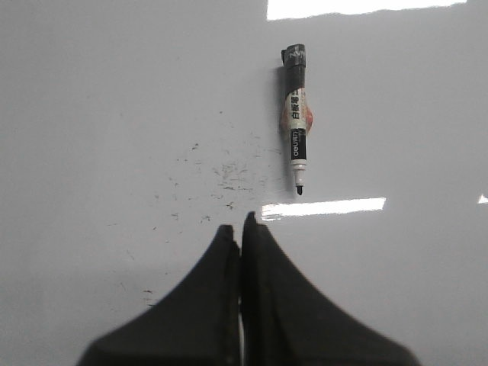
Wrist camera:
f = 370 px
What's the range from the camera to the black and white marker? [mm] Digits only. 339
